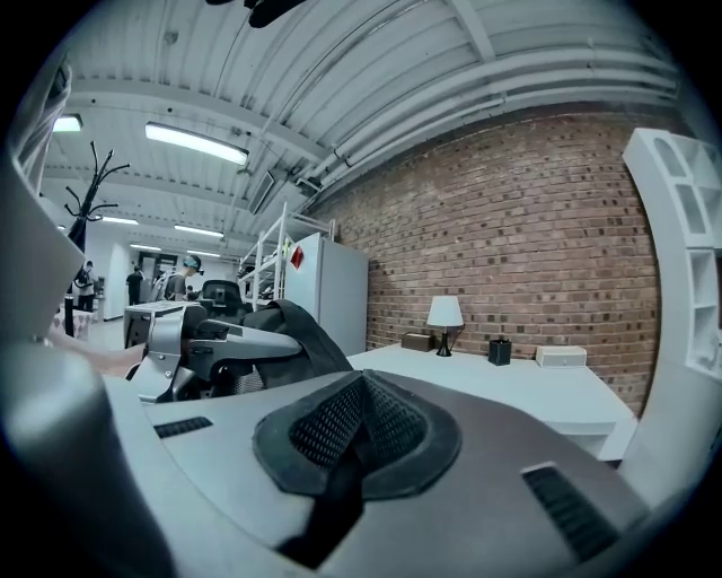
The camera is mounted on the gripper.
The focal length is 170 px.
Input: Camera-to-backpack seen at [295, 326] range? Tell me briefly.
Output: The backpack seen at [295, 326] sits about 0.2 metres away.
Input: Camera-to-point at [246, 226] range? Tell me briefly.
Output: The point at [246, 226] sits about 4.0 metres away.
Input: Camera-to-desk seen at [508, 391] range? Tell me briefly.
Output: The desk seen at [508, 391] sits about 0.4 metres away.
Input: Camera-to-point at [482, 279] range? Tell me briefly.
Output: The point at [482, 279] sits about 0.9 metres away.
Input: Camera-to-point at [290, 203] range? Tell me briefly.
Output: The point at [290, 203] sits about 2.5 metres away.
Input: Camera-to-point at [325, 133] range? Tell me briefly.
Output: The point at [325, 133] sits about 1.6 metres away.
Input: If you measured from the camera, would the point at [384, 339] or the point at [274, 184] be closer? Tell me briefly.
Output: Going with the point at [384, 339].
